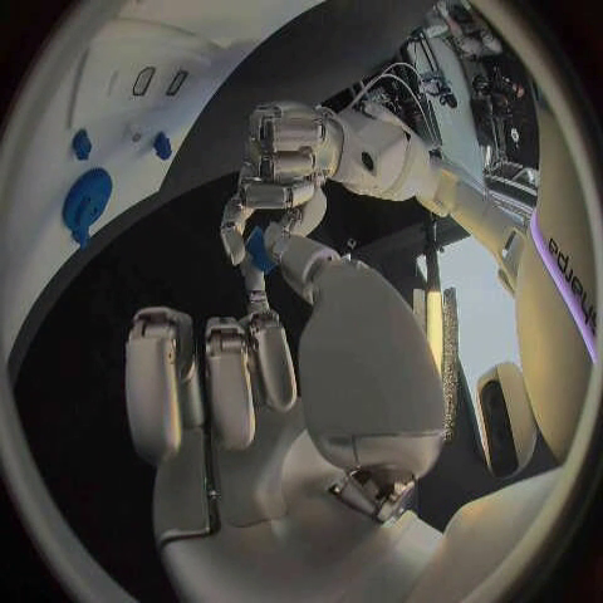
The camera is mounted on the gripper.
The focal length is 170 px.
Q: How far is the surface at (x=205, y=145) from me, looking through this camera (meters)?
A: 0.23 meters
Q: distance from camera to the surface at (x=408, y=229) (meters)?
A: 2.22 meters
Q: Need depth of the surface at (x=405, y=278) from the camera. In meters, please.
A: 2.07 meters
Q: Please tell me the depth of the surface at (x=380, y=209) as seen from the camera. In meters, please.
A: 2.30 meters
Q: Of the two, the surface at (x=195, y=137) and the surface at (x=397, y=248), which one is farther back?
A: the surface at (x=397, y=248)
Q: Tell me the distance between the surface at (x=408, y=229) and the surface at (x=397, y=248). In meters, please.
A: 0.34 meters
